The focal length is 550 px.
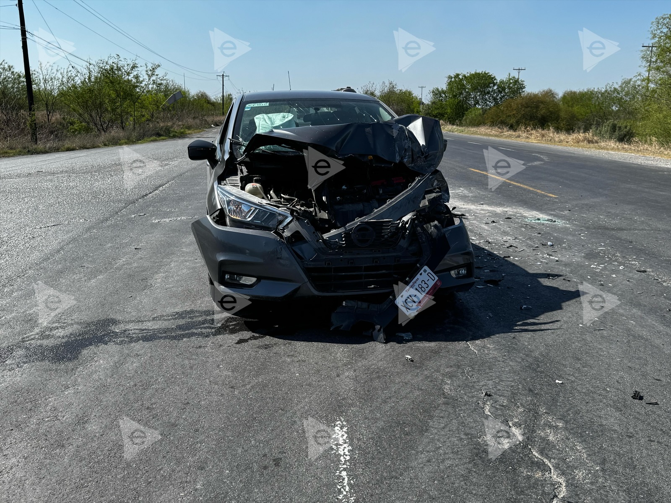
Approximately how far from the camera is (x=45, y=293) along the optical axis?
495cm

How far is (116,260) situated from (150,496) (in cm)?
422

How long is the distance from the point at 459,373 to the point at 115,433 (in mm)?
1935

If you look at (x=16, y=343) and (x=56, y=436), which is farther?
(x=16, y=343)

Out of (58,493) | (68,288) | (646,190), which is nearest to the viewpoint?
(58,493)

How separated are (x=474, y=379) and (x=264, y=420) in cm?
126

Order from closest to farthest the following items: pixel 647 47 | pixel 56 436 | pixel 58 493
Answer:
pixel 58 493 → pixel 56 436 → pixel 647 47

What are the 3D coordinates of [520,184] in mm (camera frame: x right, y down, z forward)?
(4033, -1466, 11938)

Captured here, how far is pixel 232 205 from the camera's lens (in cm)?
416

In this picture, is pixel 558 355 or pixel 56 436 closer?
pixel 56 436

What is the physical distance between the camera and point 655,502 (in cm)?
218

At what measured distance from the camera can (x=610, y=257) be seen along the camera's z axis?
6008mm

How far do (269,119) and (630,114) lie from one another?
51.7 m

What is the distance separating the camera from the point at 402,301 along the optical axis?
157 inches

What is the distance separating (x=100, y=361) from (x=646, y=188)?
11344mm

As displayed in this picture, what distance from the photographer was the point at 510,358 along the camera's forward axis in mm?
3516

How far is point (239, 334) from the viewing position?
3.99 meters

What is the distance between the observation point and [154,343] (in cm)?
384

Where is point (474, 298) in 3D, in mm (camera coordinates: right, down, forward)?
(1194, 400, 4691)

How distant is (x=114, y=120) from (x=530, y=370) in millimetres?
44768

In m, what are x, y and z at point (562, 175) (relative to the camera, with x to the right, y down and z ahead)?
(5.57, -1.87, 13.47)

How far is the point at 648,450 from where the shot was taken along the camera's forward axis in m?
2.52

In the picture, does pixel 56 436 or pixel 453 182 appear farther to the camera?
pixel 453 182
